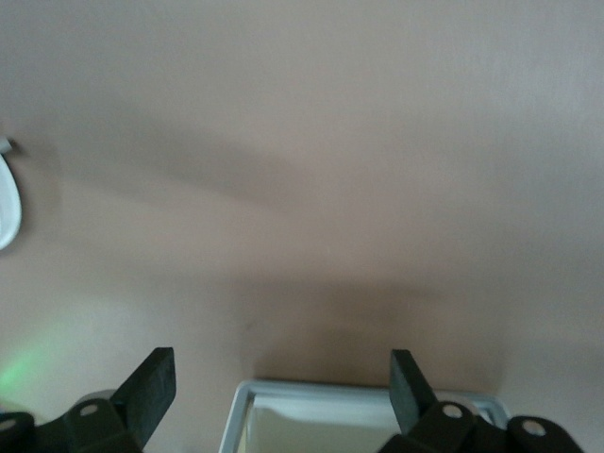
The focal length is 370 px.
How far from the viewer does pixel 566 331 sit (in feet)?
1.12

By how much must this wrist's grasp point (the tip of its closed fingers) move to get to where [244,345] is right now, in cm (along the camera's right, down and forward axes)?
(-5.4, 6.2, 22.9)

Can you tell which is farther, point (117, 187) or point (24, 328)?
point (24, 328)

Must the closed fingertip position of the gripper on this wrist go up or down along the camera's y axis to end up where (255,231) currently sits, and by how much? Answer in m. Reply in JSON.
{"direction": "up", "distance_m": 0.061}

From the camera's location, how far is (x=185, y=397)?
445mm

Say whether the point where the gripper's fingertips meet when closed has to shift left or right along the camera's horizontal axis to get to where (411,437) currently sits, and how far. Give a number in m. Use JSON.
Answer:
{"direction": "right", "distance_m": 0.036}

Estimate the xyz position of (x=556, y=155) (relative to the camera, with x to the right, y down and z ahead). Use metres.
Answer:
(0.186, -0.056, 0.268)

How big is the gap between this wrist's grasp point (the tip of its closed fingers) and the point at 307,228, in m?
0.17

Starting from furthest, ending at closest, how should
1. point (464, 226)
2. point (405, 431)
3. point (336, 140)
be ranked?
1. point (464, 226)
2. point (336, 140)
3. point (405, 431)

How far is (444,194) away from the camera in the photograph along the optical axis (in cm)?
29.1

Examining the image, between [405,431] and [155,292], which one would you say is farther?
[155,292]

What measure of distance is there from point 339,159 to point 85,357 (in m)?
0.38

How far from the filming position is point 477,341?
35.8 centimetres

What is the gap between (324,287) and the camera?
345mm

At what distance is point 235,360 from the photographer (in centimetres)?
40.5

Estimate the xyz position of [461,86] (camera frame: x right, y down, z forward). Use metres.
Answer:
(0.109, -0.100, 0.253)

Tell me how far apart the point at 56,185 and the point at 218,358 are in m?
0.24

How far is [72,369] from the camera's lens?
441mm

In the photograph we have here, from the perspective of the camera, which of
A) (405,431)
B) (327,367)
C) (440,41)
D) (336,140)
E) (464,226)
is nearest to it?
(405,431)

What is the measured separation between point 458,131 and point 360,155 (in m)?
0.07

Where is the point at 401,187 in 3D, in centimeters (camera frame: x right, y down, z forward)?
(7.7, -3.4, 29.2)

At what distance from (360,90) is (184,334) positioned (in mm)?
303

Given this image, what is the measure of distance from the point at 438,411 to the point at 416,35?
230 mm

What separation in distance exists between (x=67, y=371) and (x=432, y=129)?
49.0 centimetres

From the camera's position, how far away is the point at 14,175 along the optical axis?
321 millimetres

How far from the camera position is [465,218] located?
299 millimetres

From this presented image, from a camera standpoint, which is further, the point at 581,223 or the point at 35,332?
the point at 35,332
